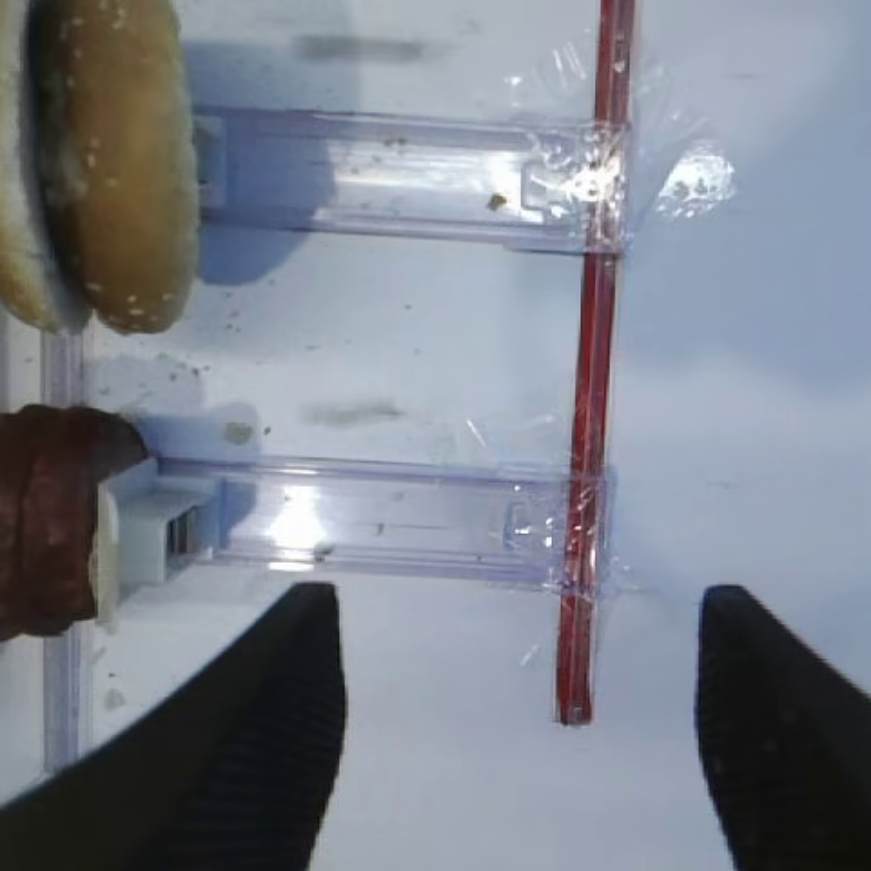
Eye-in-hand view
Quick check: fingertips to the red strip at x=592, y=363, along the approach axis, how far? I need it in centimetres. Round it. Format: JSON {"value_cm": 16}
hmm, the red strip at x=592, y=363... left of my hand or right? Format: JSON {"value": "right"}
